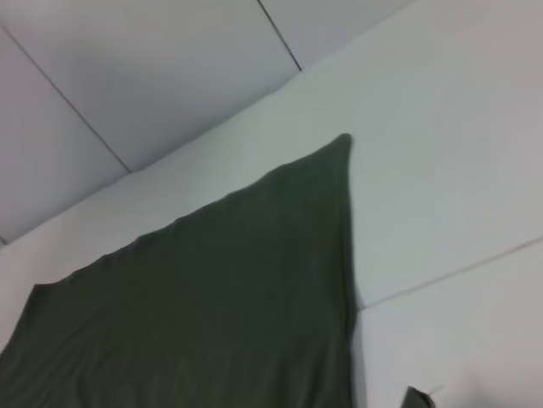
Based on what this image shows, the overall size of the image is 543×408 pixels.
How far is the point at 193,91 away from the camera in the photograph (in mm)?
872

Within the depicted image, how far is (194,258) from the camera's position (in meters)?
0.577

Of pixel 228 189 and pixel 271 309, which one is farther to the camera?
pixel 228 189

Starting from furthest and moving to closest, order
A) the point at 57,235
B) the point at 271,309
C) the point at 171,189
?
the point at 57,235 → the point at 171,189 → the point at 271,309

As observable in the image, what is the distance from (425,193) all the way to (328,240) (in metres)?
0.091

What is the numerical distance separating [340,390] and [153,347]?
22.4 cm

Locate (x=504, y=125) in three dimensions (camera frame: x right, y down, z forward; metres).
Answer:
(0.198, -0.067, 0.444)

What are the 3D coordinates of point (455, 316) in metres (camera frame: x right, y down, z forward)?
(0.113, 0.069, 0.321)

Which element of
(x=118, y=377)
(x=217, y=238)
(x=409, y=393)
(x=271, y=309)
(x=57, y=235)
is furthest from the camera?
(x=57, y=235)

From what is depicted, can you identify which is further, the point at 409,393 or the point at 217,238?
the point at 217,238

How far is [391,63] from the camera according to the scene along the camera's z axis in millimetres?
688

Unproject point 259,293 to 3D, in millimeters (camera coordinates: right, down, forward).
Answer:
(-11, 79, 456)

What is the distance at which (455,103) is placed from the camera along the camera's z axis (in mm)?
519

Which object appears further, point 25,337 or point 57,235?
point 57,235

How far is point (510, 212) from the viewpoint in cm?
36.2

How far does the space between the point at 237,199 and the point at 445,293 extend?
0.335m

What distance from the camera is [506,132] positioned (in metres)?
0.435

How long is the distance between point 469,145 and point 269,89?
47.5 cm

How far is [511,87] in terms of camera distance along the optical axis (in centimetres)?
48.5

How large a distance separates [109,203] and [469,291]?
72.8 centimetres

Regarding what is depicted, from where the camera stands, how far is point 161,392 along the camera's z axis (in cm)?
42.9

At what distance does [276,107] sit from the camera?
2.673ft

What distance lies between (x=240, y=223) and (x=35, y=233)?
655 mm
